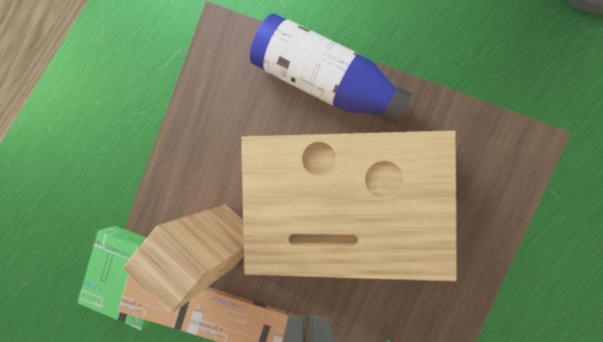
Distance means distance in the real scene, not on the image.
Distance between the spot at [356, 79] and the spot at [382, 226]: 125 mm
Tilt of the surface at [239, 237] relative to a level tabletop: 90°
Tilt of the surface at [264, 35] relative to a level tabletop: 1°
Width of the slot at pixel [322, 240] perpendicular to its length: 9 mm
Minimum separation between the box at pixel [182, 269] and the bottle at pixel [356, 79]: 136 mm
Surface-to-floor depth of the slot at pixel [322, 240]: 11 mm
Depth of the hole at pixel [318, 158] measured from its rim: 7 mm
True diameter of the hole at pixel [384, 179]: 29 mm
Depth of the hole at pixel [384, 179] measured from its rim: 4 mm
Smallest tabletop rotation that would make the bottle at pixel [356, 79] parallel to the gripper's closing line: 29°
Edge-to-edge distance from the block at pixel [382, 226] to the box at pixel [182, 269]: 8 mm
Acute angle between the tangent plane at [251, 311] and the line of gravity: 79°
